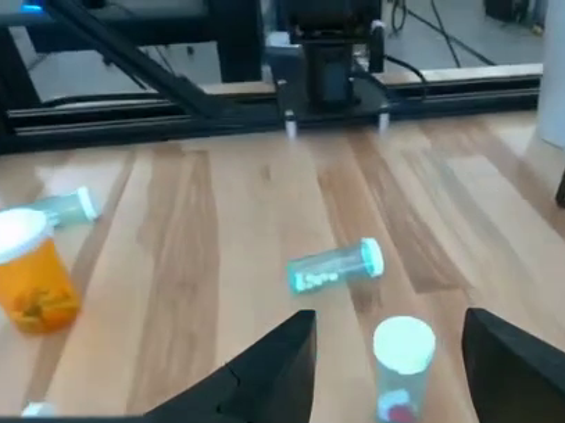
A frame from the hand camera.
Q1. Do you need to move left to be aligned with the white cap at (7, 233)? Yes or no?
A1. yes

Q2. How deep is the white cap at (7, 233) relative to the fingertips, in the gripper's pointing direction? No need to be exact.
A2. Roughly 14 centimeters.

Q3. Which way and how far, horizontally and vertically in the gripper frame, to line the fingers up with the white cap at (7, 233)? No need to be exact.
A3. Left 20 centimeters, down 2 centimeters.

